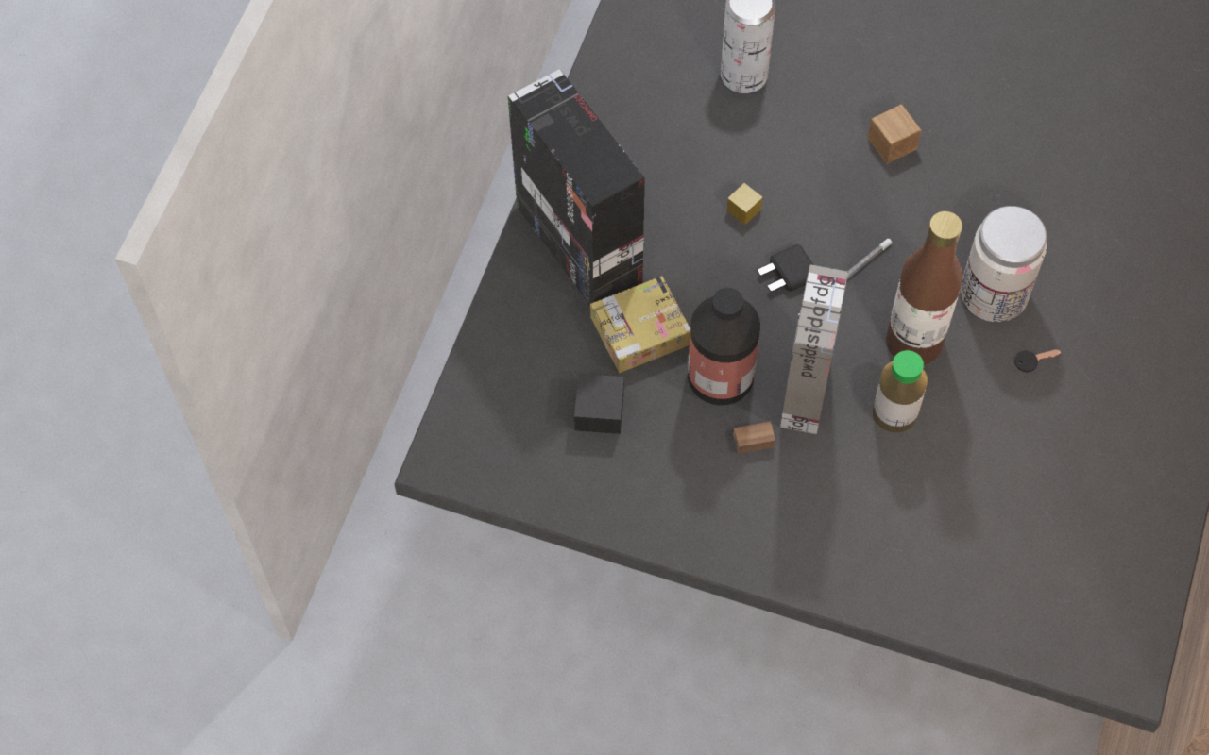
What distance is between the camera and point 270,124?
200.3 cm

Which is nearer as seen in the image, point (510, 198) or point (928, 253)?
point (928, 253)

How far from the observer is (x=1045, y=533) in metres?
2.03

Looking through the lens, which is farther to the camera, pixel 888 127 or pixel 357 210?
pixel 357 210

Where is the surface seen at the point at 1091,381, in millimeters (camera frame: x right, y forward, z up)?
(505, 2104, -4)

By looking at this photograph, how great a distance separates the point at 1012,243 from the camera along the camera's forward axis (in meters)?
2.04

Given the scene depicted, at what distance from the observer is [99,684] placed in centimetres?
260.9

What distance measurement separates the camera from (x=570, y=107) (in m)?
2.02

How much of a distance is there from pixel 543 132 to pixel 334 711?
93.5 cm

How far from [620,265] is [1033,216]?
1.388 feet

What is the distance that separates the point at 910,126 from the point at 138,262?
2.854ft

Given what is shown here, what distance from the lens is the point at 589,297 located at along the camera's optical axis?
2.13 metres

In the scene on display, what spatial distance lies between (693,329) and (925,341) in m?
0.25

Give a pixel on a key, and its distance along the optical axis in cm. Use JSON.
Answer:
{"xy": [1031, 360], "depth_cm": 211.3}

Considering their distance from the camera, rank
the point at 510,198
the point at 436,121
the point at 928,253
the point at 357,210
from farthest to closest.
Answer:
1. the point at 510,198
2. the point at 436,121
3. the point at 357,210
4. the point at 928,253

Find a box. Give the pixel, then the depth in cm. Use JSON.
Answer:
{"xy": [813, 348], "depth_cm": 192.0}

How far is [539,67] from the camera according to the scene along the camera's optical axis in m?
3.04

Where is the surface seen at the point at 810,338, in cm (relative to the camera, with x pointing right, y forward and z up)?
(19.5, 191.9, 3.7)

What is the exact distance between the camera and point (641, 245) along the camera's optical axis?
2.09 metres
